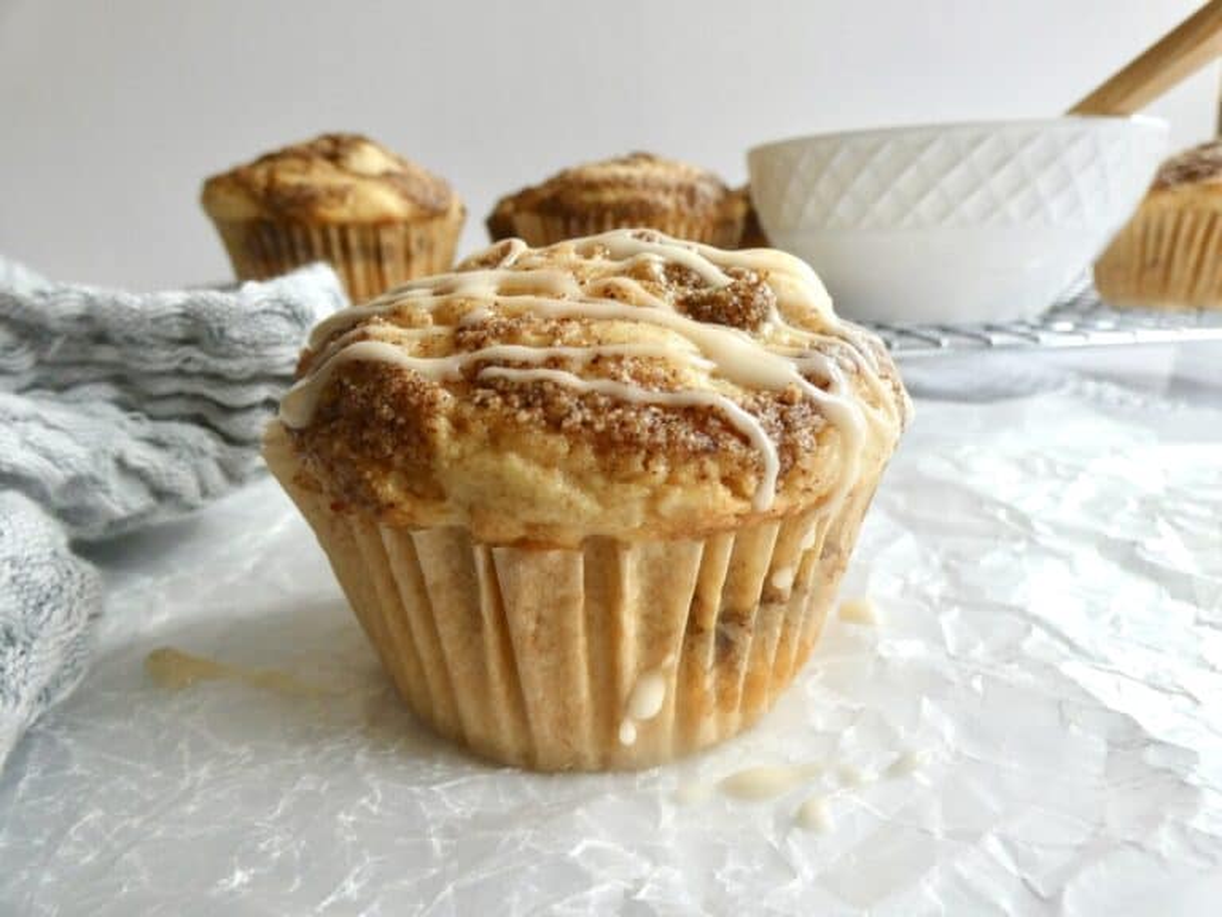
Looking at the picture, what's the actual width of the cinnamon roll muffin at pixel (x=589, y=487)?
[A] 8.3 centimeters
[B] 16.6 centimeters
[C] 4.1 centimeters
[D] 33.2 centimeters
A
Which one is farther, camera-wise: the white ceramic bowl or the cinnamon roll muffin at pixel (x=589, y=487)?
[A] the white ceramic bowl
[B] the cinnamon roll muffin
A
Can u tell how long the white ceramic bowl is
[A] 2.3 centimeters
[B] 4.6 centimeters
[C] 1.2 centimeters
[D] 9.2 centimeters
D
